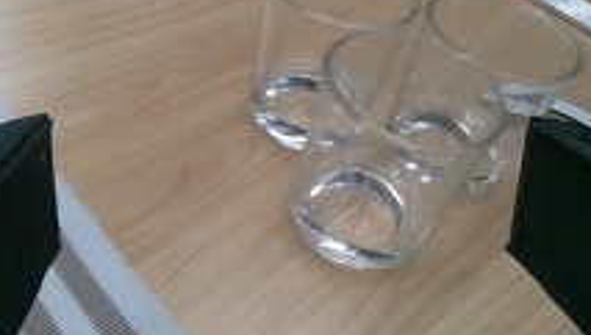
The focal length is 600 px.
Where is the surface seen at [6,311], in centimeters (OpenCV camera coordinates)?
(-3.8, 1.9, 7.8)

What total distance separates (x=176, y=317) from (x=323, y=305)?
0.06 meters

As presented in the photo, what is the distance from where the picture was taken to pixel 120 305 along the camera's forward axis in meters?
0.24

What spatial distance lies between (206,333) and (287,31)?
0.14 meters

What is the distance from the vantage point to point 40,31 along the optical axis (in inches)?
13.42

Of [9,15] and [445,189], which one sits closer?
[445,189]

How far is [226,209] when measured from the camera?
0.933ft

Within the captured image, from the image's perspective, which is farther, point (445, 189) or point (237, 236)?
point (237, 236)

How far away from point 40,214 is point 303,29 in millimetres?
197

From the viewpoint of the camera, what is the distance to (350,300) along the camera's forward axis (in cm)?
26.8

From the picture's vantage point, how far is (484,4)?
0.31m

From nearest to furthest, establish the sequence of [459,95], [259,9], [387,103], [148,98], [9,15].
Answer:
[459,95] < [387,103] < [148,98] < [9,15] < [259,9]

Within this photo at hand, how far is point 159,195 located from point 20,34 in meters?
0.14

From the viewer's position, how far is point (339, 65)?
25.3 centimetres

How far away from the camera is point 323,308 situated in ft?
0.86

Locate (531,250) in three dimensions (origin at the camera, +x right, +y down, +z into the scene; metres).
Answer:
(0.037, 0.013, 0.100)

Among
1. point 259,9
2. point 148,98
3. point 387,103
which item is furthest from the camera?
point 259,9

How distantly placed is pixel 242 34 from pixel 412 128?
142mm

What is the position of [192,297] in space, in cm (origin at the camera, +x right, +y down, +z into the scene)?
(-4.3, 5.3, 24.9)

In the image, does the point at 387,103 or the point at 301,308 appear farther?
the point at 387,103

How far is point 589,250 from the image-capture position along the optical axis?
0.286ft

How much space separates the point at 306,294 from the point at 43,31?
0.22 metres

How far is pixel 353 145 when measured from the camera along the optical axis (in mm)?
230
